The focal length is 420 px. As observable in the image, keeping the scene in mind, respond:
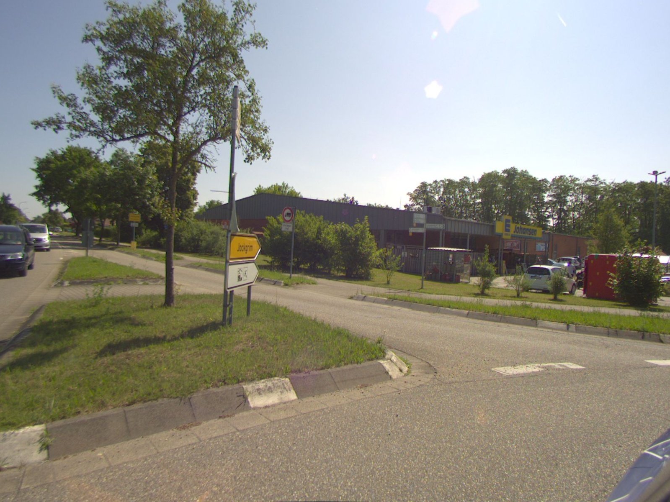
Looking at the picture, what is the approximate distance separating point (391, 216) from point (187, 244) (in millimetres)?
18673

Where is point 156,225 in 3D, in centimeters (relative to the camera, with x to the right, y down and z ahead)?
(-1989, -275, 4585)

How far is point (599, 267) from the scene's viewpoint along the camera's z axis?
2109cm

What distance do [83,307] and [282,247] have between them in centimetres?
1843

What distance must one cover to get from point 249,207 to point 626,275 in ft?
136

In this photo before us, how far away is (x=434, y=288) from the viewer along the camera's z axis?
18535 millimetres

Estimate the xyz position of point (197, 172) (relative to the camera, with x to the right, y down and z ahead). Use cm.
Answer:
(-1575, -855, 4693)

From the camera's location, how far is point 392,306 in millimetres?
11340

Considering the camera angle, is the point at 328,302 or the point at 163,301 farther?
the point at 328,302

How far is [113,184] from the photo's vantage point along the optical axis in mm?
35548

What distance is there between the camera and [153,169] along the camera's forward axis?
38.1 meters

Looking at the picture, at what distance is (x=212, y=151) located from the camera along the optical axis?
7.79 meters

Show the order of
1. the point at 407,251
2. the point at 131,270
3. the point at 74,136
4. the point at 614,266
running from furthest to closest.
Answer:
the point at 407,251 → the point at 614,266 → the point at 131,270 → the point at 74,136

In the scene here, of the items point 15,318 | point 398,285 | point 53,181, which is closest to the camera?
point 15,318

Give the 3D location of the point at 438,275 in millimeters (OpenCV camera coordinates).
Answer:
(6554, 1484, 26688)

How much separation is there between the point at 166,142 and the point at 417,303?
24.1 ft

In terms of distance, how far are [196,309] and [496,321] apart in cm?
675

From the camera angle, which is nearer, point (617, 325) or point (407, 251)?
point (617, 325)

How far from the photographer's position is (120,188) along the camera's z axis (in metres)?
35.6

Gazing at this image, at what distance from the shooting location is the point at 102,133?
7.04 m

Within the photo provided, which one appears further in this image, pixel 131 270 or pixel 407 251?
pixel 407 251

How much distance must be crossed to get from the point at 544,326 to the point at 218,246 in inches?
1168

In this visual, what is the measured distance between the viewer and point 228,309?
7.35m
